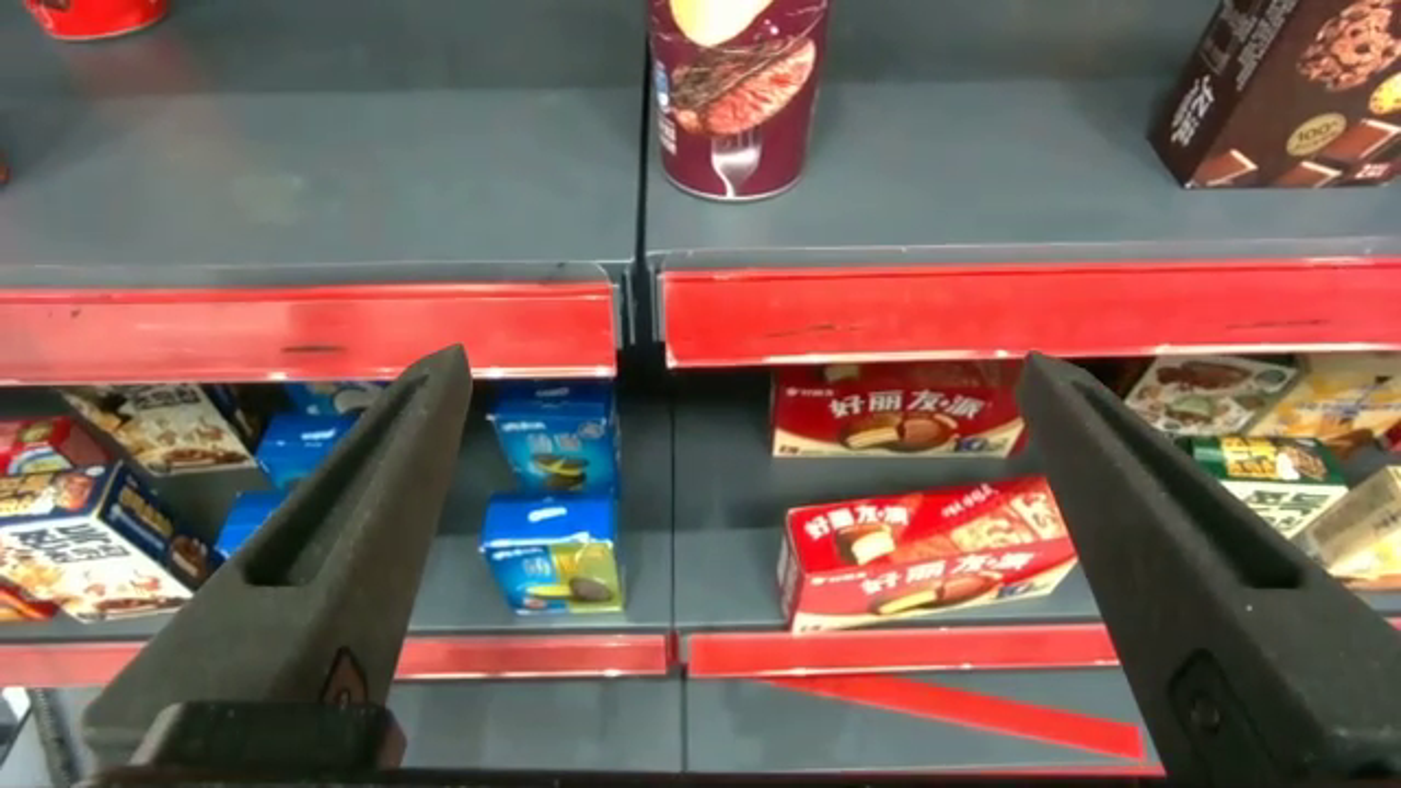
Someone sees this photo reflected in a mirror. Which half, right or left, should they look at to find the red carton at (922, 554)?
=> left
Which way should the red carton at (922, 554) slide to get closer to the centre of the photo, right or left?
=> left
